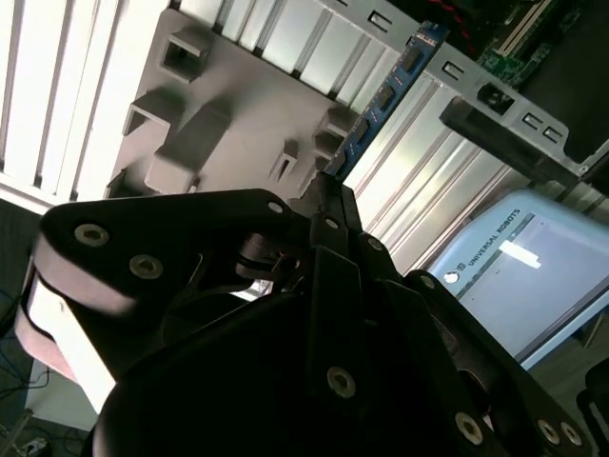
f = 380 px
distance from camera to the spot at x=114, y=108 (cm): 37.1
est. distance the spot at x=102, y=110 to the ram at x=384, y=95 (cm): 32.5
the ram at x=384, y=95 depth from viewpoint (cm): 15.8
